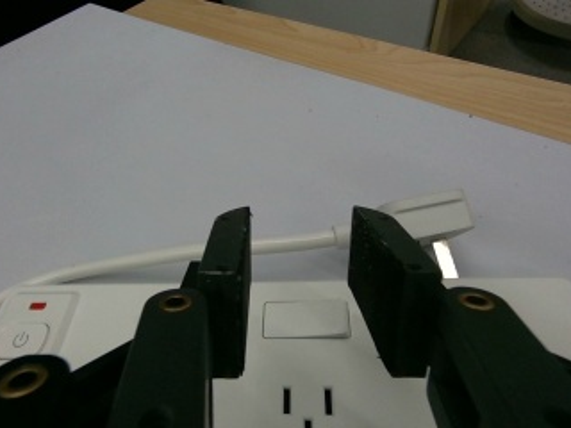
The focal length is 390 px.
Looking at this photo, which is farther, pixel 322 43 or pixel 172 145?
pixel 322 43

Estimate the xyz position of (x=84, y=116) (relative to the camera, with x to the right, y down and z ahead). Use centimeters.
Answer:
(-14.3, -6.9, 26.8)

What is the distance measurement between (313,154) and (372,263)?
0.460 feet

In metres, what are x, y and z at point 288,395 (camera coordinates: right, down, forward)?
(0.001, 0.055, 0.117)

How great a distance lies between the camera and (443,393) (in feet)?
0.23

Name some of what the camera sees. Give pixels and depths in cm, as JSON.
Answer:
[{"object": "white plug", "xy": [429, 214], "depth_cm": 14.9}, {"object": "white power strip", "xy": [81, 309], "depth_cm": 14.1}]

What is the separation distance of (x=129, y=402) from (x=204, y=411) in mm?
10

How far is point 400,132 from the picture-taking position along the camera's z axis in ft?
0.76

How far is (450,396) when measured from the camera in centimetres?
6.8

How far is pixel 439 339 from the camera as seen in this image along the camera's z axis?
7.2 centimetres

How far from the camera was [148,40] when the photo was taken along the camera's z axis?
0.34 meters

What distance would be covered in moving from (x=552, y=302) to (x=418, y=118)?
0.14 meters

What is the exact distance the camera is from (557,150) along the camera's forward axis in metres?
0.21

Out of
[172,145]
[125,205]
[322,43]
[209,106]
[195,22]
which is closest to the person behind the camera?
[125,205]

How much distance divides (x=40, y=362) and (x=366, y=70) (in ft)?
1.02

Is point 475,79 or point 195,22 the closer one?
point 475,79

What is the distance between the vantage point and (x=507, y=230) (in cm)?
18.2

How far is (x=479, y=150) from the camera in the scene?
0.22 meters
